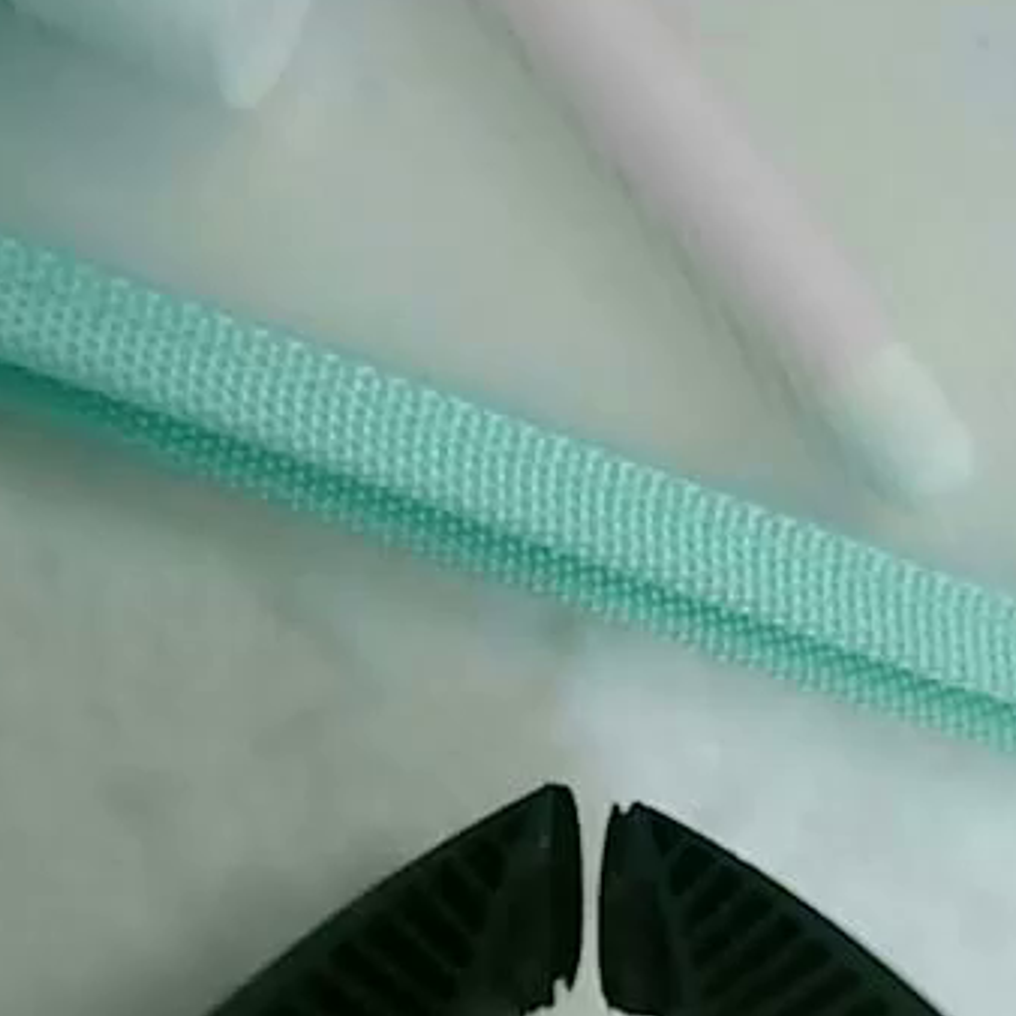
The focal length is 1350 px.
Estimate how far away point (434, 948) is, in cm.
11.2
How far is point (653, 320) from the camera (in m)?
0.16
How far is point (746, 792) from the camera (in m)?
0.16
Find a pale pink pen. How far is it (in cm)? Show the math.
Location: (647, 109)
Endpoints: (684, 242), (778, 167)
Size in pixels = √((778 − 684)² + (242 − 167)²) = 120 px
Physical size ≈ 1.4 cm
Distance from the camera = focal length × physical size ÷ size in pixels = 1350 × 1.4 ÷ 120 = 15.7 cm
